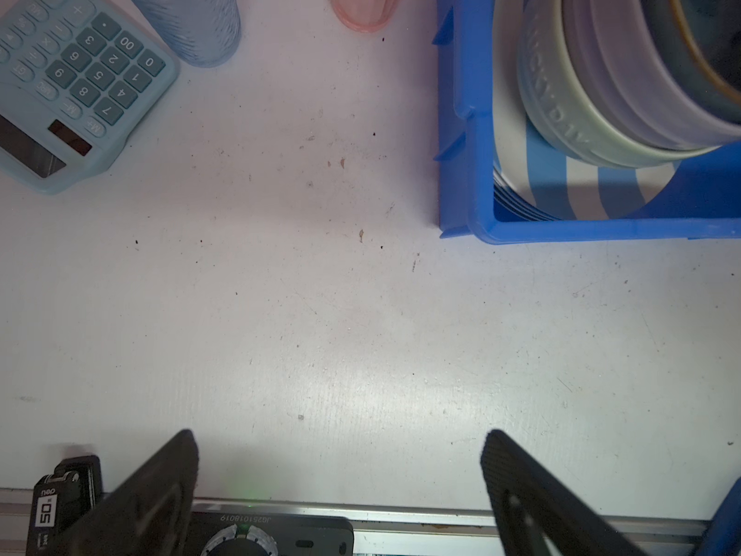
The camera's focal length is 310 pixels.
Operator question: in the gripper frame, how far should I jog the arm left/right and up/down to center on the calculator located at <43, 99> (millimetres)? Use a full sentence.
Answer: To center the calculator located at <43, 99> on the tool axis, the gripper moves 228 mm left and 92 mm up.
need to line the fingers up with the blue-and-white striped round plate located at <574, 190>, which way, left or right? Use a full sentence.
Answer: The blue-and-white striped round plate located at <574, 190> lies to the gripper's right.
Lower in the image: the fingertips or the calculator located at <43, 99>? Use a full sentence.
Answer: The fingertips are lower in the image.
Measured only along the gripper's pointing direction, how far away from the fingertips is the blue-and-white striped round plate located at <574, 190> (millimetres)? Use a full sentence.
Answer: Depth-wise, along the approach, the blue-and-white striped round plate located at <574, 190> lies in front of the fingers by 191 mm.
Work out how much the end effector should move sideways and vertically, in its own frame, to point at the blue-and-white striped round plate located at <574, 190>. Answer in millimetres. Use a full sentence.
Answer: The in-plane displacement from the gripper axis to the blue-and-white striped round plate located at <574, 190> amounts to 194 mm right and 30 mm up.
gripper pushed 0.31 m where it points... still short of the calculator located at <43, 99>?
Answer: Nope
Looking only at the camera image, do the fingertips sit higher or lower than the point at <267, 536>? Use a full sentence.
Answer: In the camera image, the fingertips appear higher than the point at <267, 536>.
